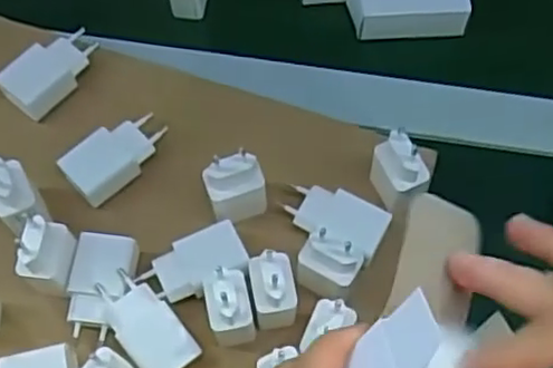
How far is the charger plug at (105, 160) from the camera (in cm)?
53.3
